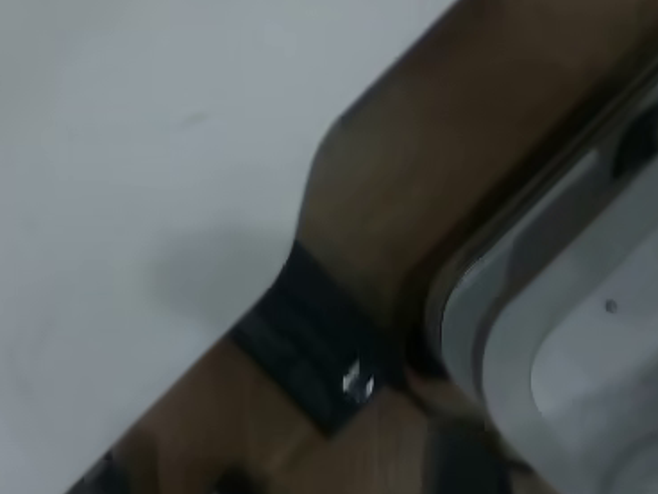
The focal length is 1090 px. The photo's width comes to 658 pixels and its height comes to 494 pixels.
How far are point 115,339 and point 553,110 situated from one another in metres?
0.89

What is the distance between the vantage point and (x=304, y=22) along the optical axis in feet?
1.25

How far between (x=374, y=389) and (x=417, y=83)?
33.1 centimetres

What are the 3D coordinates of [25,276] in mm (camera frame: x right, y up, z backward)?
(-105, -10, -377)

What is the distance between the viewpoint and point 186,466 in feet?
3.92

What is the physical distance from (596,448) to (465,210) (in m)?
0.54

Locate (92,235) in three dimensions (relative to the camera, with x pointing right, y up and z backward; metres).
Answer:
(-0.082, 0.004, -0.378)

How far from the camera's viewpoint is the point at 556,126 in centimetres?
119.1

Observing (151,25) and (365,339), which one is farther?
(365,339)

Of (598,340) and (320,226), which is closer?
(598,340)

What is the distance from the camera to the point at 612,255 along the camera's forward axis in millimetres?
673

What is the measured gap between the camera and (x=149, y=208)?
379mm

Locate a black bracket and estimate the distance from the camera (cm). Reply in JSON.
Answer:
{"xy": [310, 339], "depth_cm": 113.8}

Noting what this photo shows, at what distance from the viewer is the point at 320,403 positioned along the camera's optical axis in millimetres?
1149

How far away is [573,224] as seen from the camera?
2.373 ft

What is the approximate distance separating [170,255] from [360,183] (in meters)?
0.81

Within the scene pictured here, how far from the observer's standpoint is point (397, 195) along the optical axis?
118.3 centimetres

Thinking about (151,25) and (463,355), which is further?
(463,355)
